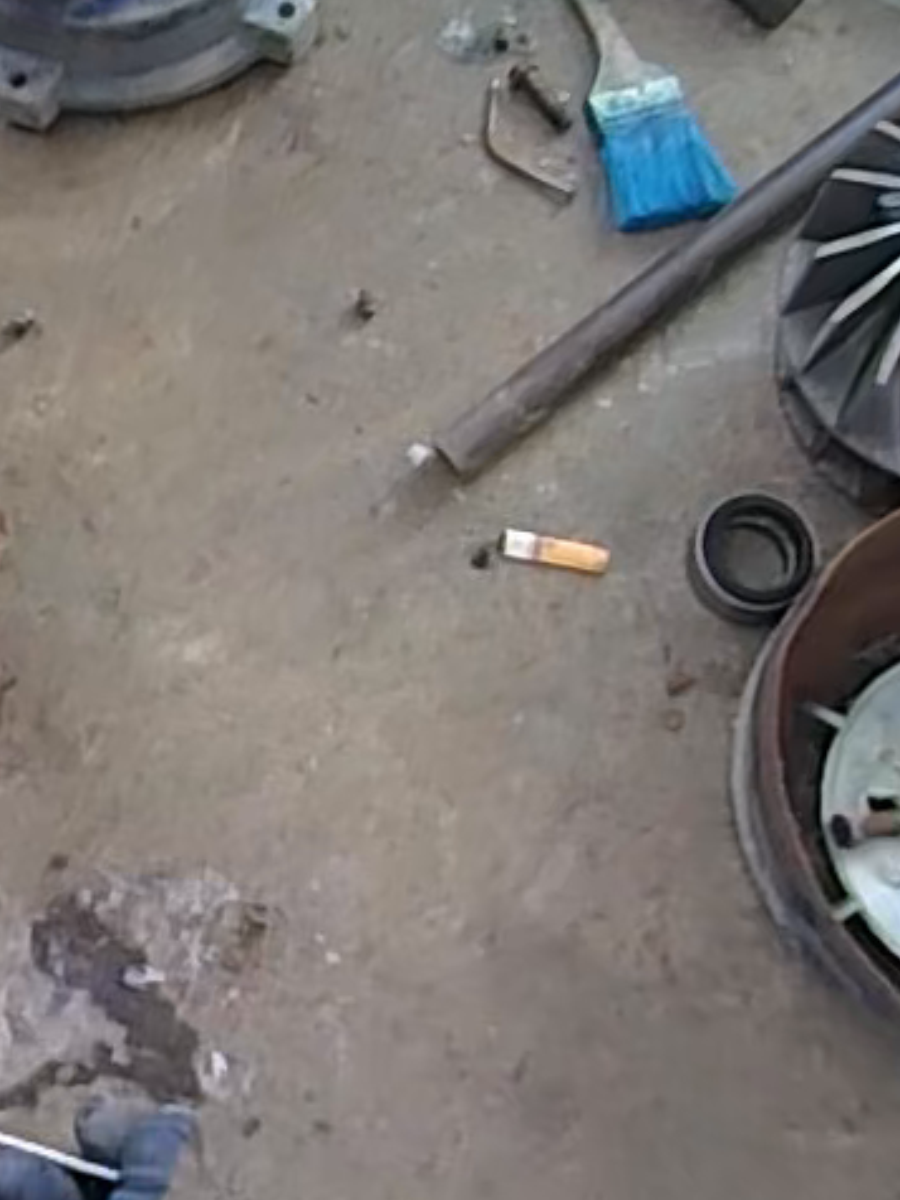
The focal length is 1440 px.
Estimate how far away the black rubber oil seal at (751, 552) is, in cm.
55.6
